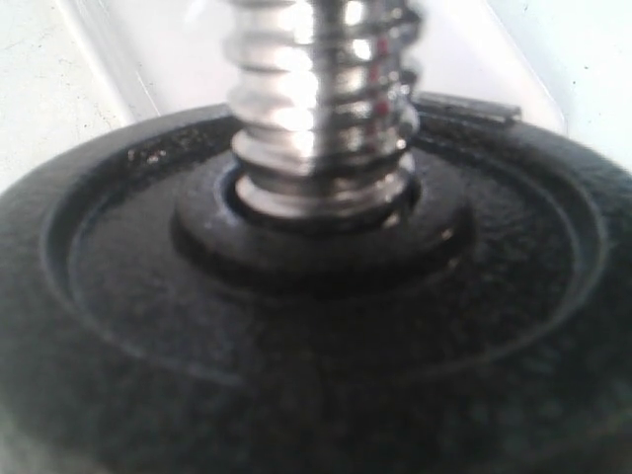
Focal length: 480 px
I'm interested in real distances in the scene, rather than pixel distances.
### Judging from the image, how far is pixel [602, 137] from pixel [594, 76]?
3.4 cm

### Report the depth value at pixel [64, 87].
24.9 cm

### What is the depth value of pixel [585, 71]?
25.6 cm

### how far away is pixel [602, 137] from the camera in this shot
24.7 cm

